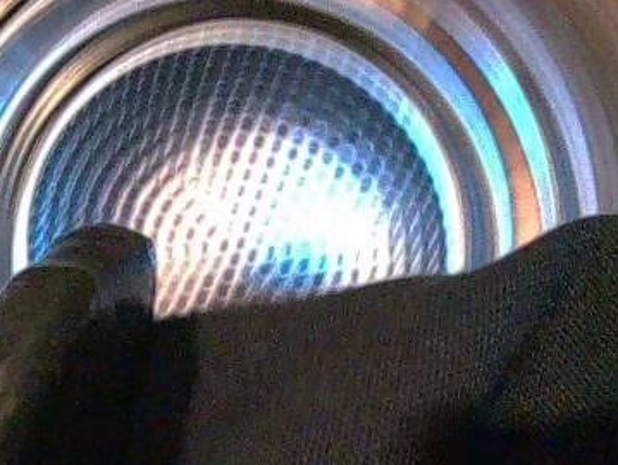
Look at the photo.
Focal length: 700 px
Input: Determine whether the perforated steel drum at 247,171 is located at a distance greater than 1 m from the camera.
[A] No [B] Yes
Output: [A]
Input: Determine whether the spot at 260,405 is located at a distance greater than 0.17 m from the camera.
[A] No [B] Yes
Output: [A]
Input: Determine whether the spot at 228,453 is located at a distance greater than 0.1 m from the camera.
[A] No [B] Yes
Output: [A]
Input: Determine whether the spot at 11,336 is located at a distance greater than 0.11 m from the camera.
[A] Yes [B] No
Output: [B]
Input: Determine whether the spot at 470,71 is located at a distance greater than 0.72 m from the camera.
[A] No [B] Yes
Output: [A]
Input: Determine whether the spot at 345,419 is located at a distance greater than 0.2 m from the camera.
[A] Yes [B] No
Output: [B]
